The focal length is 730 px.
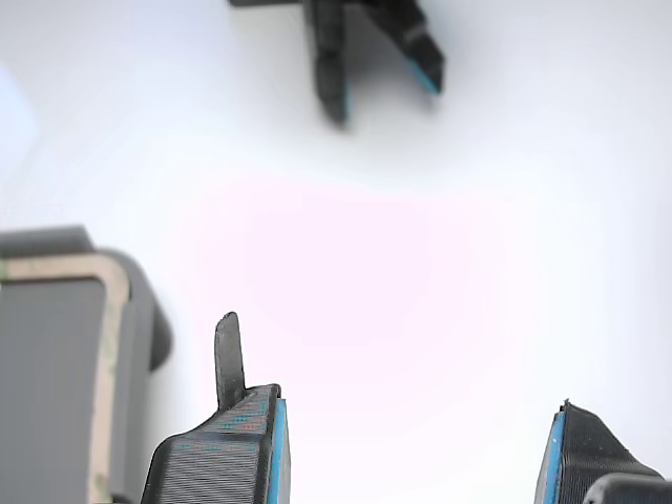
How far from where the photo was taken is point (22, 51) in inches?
19.39

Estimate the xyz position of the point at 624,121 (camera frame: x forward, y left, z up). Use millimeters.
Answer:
(441, -184, 98)

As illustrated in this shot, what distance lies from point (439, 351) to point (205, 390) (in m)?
0.119

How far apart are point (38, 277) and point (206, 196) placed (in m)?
0.123

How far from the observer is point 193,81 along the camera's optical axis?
463 millimetres

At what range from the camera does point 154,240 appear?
1.307 ft

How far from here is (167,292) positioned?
38.1 cm

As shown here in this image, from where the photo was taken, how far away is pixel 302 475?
0.329 meters

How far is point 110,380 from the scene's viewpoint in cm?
28.8

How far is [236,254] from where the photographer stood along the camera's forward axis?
393mm

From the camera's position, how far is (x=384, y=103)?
448 millimetres

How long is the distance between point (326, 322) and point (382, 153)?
4.54 inches

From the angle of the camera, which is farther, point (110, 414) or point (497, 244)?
point (497, 244)

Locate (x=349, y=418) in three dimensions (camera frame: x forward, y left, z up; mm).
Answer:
(344, 0, -72)

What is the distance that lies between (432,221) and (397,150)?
0.177 ft

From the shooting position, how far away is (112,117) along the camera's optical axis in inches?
17.69

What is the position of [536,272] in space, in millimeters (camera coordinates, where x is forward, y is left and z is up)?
(384, -102, -2)

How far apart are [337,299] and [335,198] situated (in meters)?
0.065

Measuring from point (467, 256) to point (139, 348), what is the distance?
183 mm

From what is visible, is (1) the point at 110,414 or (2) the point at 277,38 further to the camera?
(2) the point at 277,38
